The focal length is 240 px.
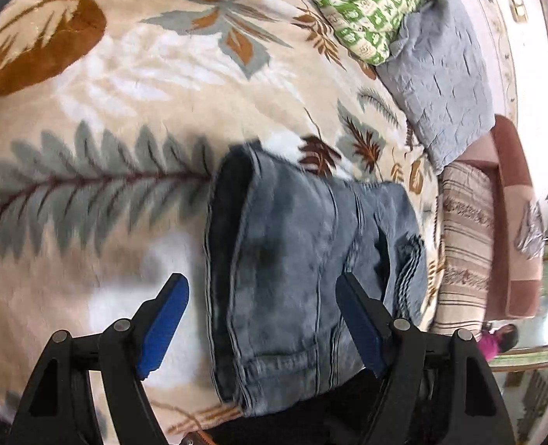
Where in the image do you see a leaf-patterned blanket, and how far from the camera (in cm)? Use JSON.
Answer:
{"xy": [110, 86], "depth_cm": 11.0}

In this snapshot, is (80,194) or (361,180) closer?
(80,194)

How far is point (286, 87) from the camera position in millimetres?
222

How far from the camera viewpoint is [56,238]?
9.0cm

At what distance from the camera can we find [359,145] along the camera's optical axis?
1.055ft

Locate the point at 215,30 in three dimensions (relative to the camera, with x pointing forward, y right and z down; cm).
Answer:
(16.6, -5.3, -17.8)

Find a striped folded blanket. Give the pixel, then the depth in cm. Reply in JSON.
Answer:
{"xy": [465, 246], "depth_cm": 69.0}

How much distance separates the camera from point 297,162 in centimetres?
21.7

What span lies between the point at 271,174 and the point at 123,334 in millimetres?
100

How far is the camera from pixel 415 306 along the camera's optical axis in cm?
38.0

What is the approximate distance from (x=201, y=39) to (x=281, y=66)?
9.6cm

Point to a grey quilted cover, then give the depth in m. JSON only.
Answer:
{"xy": [441, 74], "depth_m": 0.394}

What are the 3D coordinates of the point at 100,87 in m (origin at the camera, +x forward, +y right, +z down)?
(0.105, -0.110, -0.086)

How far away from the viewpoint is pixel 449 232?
0.73 meters

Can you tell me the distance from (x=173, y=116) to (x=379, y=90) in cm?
49.9

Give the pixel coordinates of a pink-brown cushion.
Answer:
[515,222]

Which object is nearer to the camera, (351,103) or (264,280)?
(264,280)

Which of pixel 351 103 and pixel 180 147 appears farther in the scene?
pixel 351 103

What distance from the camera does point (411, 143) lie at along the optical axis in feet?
1.88

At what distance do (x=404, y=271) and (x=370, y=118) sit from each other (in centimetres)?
26.6

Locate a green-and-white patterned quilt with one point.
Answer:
[367,0]

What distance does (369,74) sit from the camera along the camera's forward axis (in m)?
0.43
